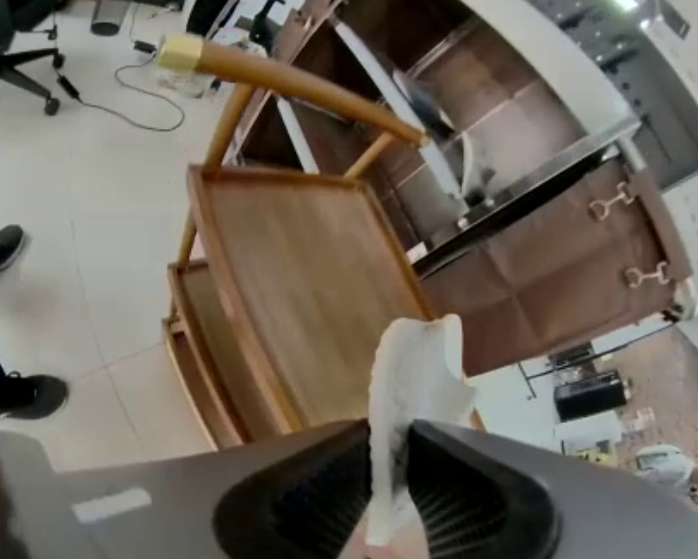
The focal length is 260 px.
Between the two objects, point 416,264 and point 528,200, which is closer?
point 528,200

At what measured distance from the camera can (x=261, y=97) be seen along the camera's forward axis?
84.0cm

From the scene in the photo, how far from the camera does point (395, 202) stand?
3.225 feet

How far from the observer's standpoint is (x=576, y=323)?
34.0 centimetres

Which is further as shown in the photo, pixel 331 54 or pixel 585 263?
pixel 331 54

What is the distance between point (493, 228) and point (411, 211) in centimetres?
57.2

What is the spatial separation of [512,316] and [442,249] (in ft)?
0.611

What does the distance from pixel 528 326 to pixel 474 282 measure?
0.133m

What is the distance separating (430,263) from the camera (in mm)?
500

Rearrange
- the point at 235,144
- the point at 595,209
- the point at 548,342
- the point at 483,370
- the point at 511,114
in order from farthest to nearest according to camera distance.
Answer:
the point at 235,144 > the point at 511,114 > the point at 483,370 > the point at 548,342 > the point at 595,209

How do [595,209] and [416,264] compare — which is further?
[416,264]

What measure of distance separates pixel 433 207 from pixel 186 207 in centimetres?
93.9

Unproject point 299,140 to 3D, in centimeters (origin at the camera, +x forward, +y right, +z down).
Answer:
(75.5, -16.1, -42.1)

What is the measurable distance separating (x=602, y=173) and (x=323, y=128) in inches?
33.01

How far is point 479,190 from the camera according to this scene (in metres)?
0.447

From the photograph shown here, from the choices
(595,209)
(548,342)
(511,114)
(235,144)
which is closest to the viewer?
(595,209)

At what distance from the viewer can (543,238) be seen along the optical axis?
36.3cm

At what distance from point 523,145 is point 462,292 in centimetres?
57.2

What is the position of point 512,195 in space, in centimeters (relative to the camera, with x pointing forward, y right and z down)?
(35.8, 25.9, -13.9)

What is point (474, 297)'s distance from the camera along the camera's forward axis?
466mm

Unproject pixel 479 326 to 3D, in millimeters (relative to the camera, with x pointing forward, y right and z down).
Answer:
(465, 257, 94)

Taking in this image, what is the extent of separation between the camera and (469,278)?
466mm

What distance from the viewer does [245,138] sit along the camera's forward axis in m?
0.918
